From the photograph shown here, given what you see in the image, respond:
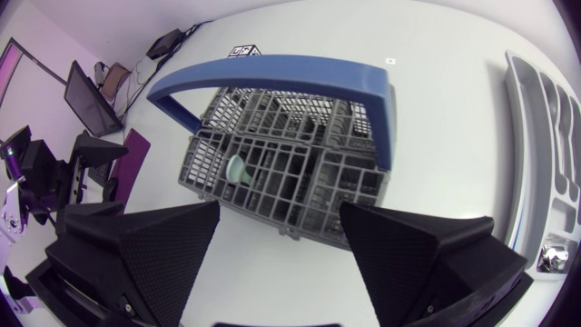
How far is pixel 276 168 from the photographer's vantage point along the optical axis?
0.602ft

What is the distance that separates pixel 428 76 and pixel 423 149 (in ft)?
0.45

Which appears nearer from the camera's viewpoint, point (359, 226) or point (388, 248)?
point (388, 248)

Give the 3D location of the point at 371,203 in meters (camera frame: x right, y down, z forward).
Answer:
(0.065, 0.037, 0.137)

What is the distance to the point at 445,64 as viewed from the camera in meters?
0.26

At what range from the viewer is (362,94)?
0.251 ft

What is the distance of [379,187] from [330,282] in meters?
0.17

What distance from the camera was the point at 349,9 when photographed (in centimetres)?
40.3

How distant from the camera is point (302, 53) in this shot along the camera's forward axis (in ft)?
1.30

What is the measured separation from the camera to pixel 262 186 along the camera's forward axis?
18.3cm

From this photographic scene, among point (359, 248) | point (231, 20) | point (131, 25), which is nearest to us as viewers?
point (359, 248)

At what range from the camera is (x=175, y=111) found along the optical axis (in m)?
0.20

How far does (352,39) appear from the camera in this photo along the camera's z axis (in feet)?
1.18

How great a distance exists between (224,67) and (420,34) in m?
0.42

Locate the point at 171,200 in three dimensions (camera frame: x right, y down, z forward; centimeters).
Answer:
(-24.1, 10.3, 39.5)

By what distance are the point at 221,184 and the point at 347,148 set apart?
128mm

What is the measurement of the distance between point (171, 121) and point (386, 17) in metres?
0.61

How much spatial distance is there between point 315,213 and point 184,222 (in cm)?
11.4

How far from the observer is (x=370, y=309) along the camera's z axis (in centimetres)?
18.7

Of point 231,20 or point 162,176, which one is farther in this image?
point 231,20

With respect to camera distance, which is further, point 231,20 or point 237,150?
point 231,20

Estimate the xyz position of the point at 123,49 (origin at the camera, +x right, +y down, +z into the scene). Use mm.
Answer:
(-1281, -838, 1144)

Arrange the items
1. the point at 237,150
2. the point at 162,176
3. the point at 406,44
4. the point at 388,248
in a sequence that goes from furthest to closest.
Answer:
the point at 162,176, the point at 406,44, the point at 237,150, the point at 388,248
